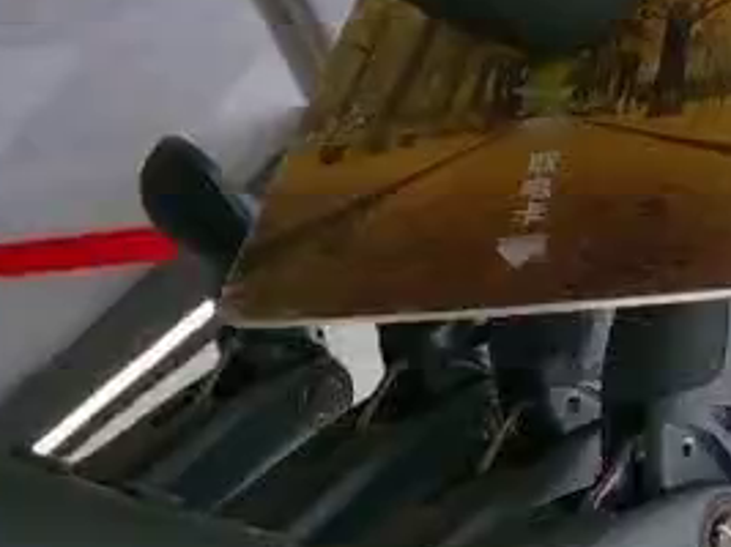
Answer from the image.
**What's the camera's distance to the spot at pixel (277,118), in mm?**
Close to 3283 millimeters.

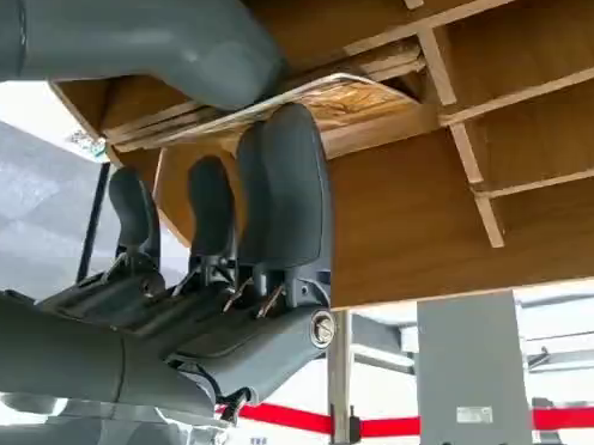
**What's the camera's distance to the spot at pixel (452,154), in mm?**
Close to 179 millimeters.

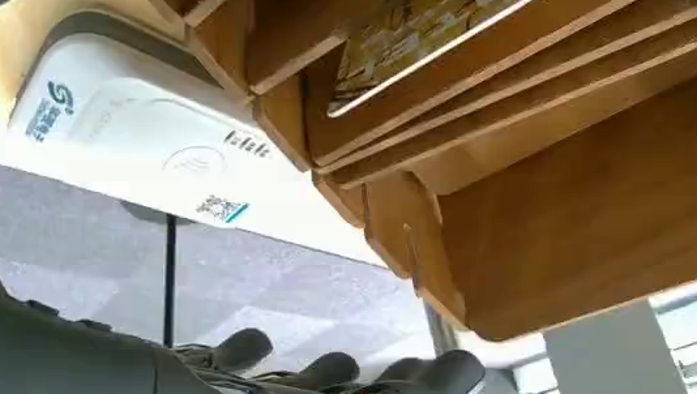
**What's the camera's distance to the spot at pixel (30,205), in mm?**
Close to 1505 millimeters.

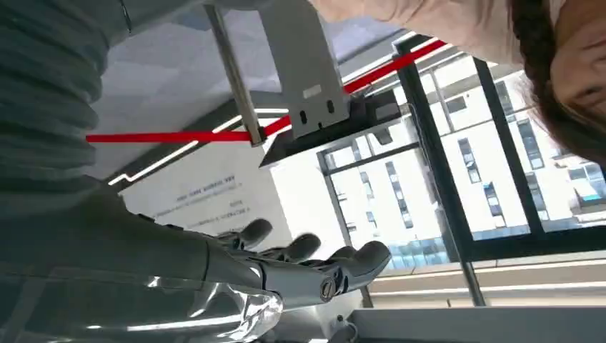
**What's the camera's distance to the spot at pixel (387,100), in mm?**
Close to 1062 millimeters.

